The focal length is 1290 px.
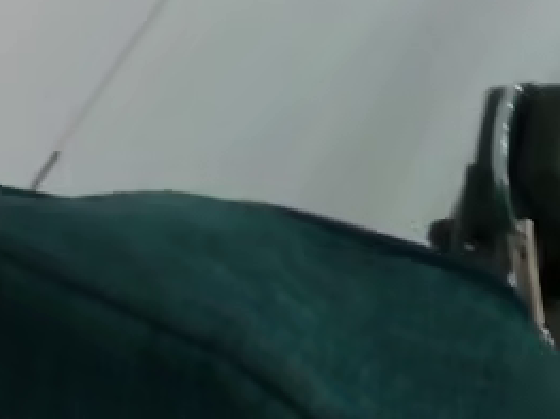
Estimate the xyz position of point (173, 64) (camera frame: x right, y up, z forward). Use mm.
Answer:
(-57, 79, 714)

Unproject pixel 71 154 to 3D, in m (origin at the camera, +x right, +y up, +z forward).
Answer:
(-0.109, 0.029, 0.690)

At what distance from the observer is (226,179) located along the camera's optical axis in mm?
845

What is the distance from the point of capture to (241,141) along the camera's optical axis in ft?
2.72

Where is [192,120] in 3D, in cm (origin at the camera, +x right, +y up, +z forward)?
(-5.1, 5.2, 76.4)

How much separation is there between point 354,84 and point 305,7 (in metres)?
0.13

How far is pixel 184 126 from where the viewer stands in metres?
0.76

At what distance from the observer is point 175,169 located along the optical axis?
0.78 metres

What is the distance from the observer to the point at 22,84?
623 millimetres

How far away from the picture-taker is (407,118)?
3.379ft

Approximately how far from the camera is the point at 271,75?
2.648 feet

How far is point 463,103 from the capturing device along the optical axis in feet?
3.62

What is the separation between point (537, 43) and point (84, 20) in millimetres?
630

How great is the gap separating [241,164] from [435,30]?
21.1cm

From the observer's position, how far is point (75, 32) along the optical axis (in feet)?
2.07

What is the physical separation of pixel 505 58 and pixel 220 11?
1.520 ft
